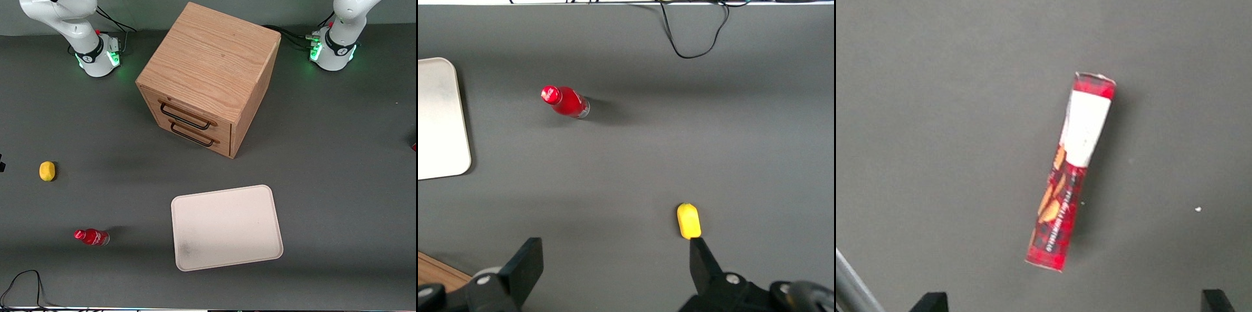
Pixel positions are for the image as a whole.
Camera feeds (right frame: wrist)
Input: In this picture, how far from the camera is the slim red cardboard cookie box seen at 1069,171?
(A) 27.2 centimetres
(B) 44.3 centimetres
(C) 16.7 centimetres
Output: (B)
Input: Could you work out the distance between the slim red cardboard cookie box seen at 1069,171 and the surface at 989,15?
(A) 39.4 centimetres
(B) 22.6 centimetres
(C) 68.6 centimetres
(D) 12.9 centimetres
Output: (B)
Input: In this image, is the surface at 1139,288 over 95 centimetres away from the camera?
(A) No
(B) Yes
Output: (A)
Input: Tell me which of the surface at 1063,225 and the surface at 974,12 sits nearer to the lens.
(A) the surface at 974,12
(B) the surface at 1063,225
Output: (B)
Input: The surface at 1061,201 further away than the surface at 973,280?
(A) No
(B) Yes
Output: (A)
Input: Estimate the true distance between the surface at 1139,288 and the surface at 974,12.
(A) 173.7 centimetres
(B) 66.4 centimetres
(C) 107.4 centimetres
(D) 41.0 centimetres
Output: (D)
